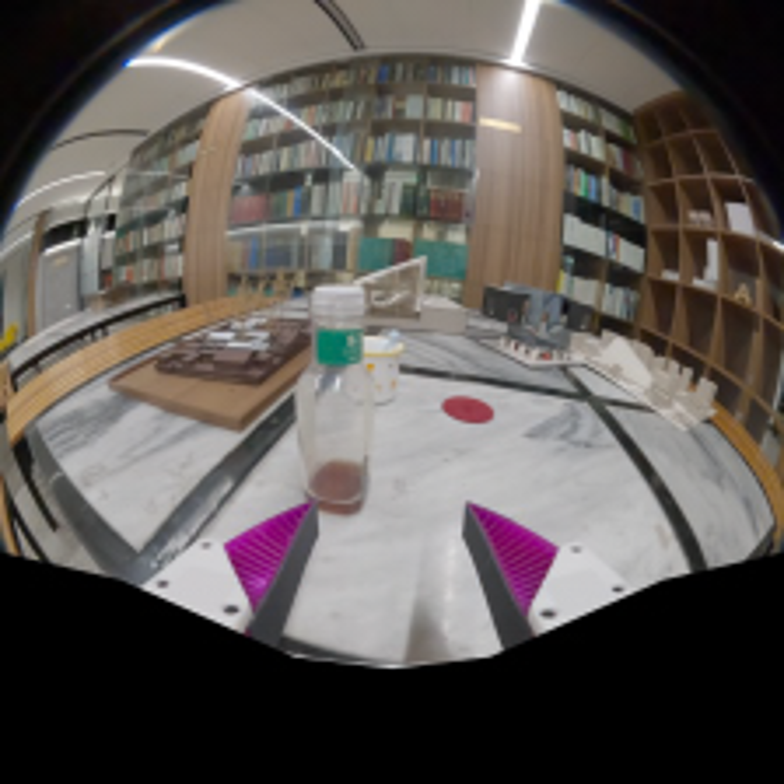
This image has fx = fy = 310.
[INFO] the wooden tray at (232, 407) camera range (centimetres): 40.9
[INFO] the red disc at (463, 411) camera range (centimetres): 50.4
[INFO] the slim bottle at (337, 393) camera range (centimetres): 23.3
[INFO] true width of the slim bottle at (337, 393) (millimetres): 56
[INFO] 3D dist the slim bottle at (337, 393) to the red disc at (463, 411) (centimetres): 31.7
